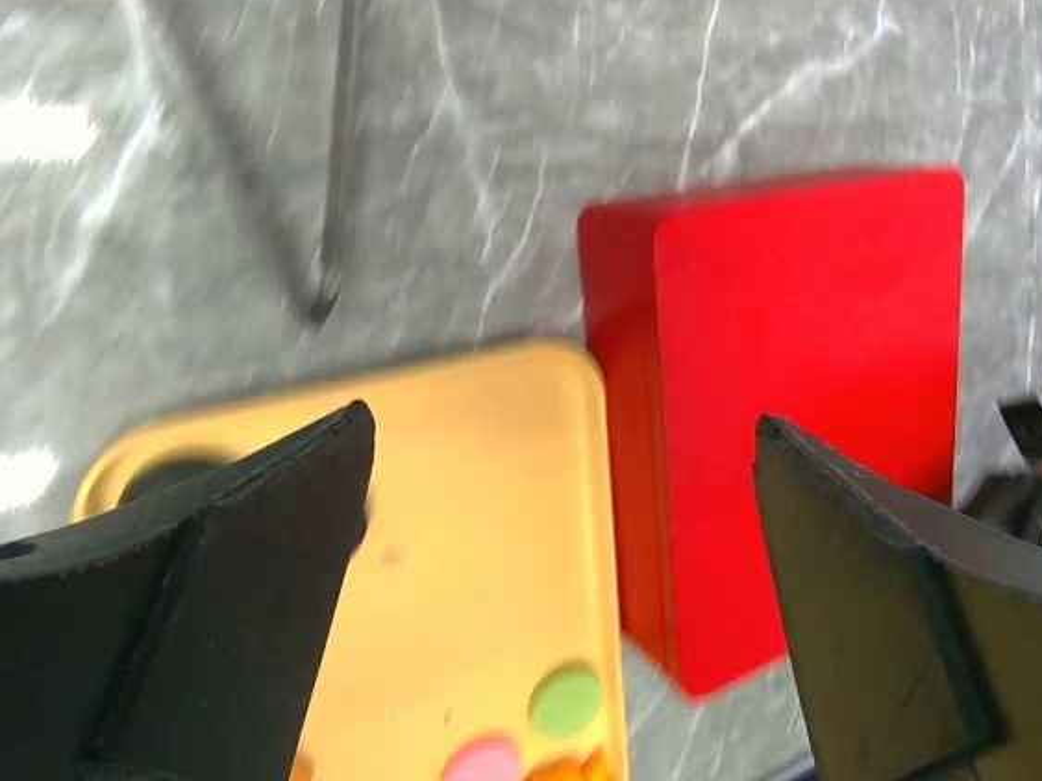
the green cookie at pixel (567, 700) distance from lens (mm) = 398
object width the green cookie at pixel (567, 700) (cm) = 4.3
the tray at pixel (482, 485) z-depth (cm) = 34.7
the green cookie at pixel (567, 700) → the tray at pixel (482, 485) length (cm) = 14.4
